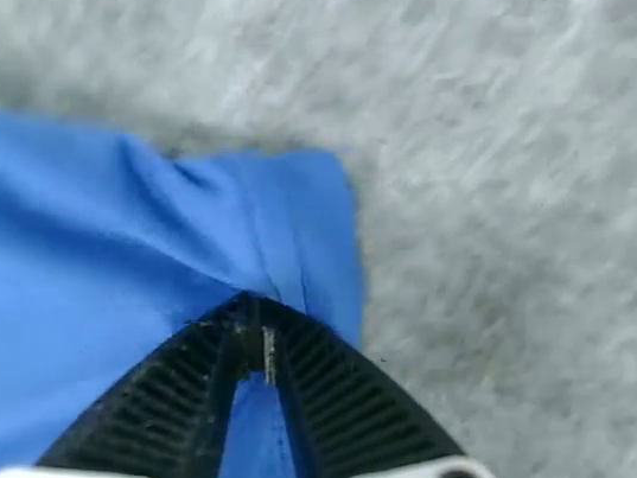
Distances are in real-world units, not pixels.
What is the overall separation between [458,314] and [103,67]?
90mm

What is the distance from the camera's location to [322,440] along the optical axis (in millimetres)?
89

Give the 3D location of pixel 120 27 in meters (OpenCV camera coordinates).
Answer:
(-0.036, -0.038, 0.096)

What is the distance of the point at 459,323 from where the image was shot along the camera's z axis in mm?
125

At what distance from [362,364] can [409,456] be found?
2.2cm

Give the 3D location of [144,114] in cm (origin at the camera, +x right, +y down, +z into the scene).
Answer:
(-3.3, -2.4, 10.2)

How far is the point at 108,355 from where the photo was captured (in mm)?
117

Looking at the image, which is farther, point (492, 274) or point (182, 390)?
point (492, 274)

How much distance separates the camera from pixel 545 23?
0.335 feet

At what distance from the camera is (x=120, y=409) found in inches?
3.57

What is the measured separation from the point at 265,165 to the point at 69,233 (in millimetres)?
42

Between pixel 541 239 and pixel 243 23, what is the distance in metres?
0.076

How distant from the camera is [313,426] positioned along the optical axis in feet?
0.299

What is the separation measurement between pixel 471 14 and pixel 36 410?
12.2cm

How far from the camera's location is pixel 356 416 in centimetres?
9.3

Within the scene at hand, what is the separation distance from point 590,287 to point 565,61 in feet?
0.166

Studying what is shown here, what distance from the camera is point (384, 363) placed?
128 mm

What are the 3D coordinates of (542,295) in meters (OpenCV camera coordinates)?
(0.050, 0.013, 0.124)

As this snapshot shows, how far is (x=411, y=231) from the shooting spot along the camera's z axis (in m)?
0.115

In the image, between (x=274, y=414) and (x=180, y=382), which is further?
(x=274, y=414)
